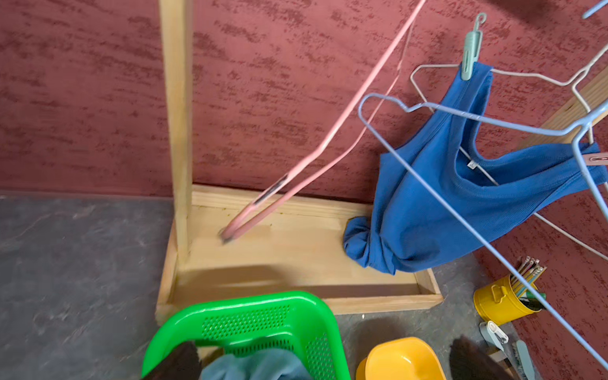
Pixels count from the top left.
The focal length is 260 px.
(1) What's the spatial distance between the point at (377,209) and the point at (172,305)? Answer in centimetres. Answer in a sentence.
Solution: The vector from the point at (377,209) to the point at (172,305) has a length of 40.5 cm.
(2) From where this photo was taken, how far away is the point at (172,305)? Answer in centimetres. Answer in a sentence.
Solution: The point at (172,305) lies at roughly 41.5 cm from the camera.
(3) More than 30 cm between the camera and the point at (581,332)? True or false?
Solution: true
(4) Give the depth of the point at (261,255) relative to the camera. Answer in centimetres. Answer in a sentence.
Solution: From the lens, the point at (261,255) is about 55.9 cm away.
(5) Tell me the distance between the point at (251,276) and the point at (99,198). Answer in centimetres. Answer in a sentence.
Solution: distance from the point at (251,276) to the point at (99,198) is roughly 32.0 cm
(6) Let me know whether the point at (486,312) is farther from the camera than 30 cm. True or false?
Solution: true
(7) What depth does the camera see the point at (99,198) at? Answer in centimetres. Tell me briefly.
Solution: The scene depth at the point at (99,198) is 53.7 cm.
